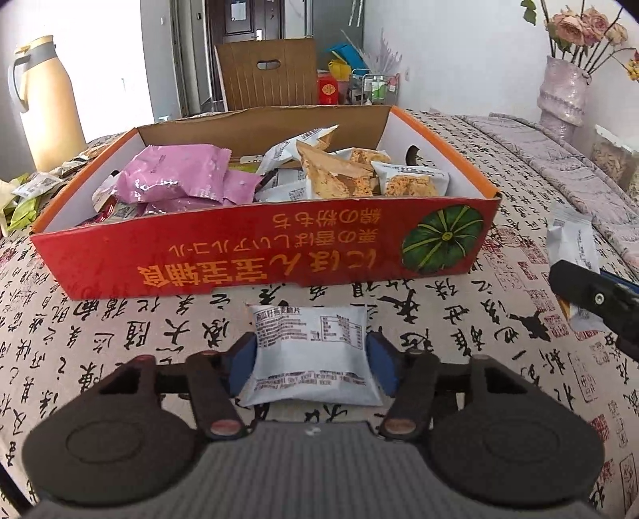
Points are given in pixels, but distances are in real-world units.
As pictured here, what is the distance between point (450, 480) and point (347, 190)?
0.592 feet

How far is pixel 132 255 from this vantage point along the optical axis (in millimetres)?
158

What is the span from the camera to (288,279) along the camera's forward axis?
19.0 centimetres

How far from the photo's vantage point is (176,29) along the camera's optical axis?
2.332 m

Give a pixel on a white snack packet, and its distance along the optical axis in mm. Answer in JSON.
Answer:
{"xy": [313, 351], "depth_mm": 142}

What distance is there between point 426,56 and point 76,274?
5.812 feet

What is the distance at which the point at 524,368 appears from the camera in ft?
0.482

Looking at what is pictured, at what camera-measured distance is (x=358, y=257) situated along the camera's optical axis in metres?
0.182

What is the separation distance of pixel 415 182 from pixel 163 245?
16.7 centimetres

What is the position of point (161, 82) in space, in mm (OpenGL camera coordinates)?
(-1483, 1789, -2215)

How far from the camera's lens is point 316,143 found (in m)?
0.247

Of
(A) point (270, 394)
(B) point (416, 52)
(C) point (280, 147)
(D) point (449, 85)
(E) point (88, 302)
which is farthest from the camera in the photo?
(B) point (416, 52)

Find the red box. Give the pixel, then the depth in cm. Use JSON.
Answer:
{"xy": [255, 256], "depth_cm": 17.1}

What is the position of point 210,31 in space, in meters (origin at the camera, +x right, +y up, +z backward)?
(-1.522, 3.470, -3.186)

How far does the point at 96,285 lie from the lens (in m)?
0.174

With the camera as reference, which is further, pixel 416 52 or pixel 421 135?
pixel 416 52

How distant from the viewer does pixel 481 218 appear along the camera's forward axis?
168 mm

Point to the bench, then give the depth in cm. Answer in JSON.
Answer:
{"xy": [119, 327], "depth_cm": 17.0}

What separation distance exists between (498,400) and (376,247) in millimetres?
126

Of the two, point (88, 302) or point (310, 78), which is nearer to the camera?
point (88, 302)
